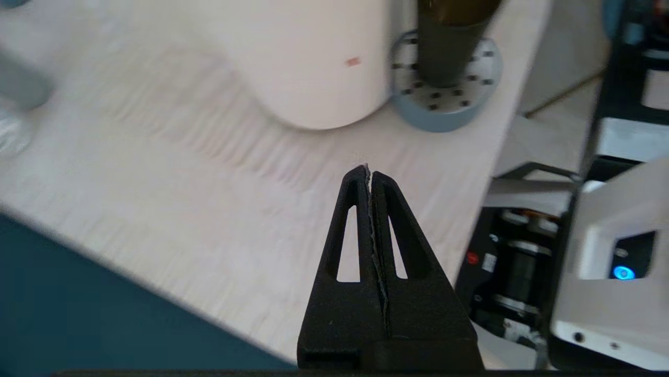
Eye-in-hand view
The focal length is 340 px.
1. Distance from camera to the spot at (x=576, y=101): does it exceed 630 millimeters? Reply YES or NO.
YES.
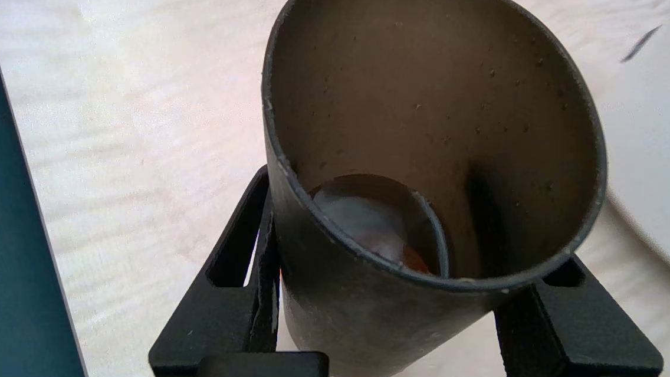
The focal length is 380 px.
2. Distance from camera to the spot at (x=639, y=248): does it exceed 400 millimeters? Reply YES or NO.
NO.
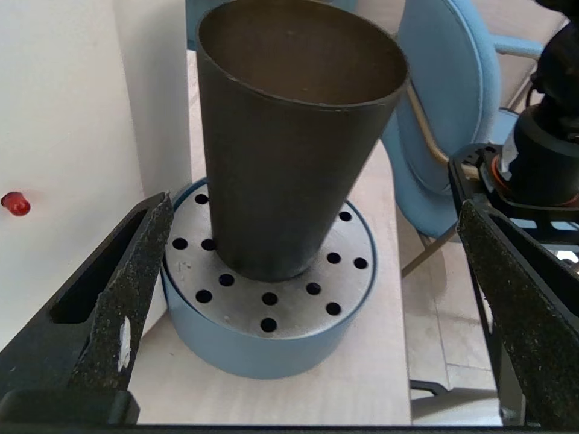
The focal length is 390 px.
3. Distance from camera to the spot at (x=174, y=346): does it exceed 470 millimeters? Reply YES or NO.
NO.
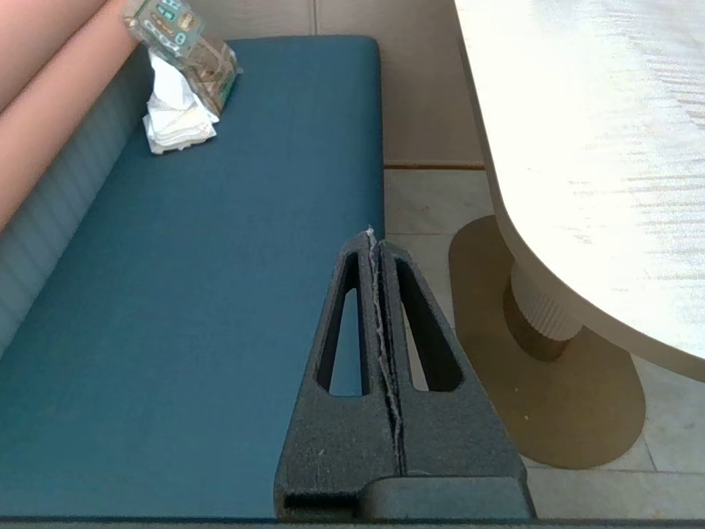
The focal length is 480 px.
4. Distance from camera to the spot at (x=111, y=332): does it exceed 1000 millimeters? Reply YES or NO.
NO.
